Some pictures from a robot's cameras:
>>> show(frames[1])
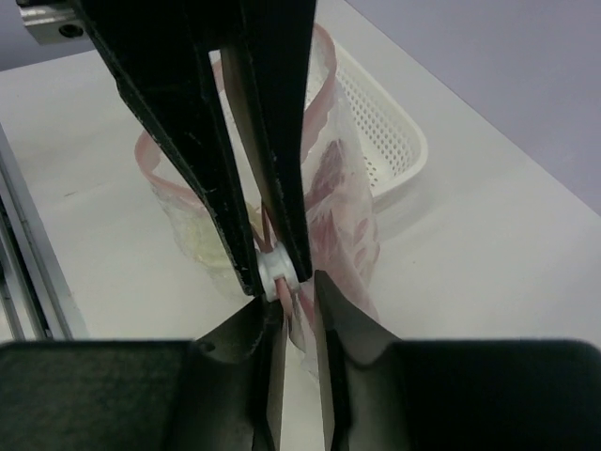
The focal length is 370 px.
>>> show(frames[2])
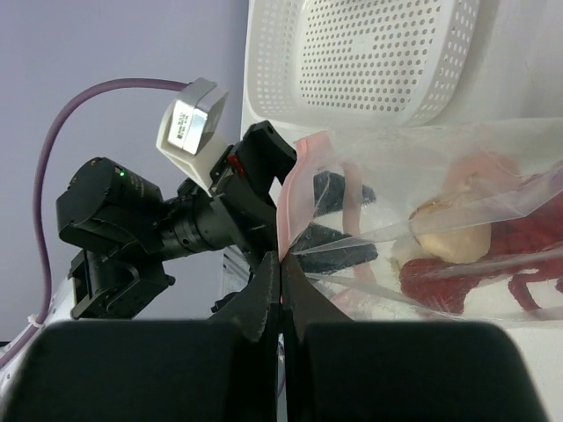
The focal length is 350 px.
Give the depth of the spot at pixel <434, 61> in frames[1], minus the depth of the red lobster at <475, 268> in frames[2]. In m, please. 0.443 m
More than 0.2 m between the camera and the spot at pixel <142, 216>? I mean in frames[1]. yes
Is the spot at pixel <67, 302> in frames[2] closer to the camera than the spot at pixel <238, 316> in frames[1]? no
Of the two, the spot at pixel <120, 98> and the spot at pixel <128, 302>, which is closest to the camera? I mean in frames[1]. the spot at pixel <128, 302>
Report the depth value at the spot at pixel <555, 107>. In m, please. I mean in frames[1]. 0.559 m
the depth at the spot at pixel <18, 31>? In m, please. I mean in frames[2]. 0.560 m
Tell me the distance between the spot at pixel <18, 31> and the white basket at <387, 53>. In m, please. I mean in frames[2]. 0.590 m
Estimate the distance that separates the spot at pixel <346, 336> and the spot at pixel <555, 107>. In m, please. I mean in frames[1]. 0.644 m
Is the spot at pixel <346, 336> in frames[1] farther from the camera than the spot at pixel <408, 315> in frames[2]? no
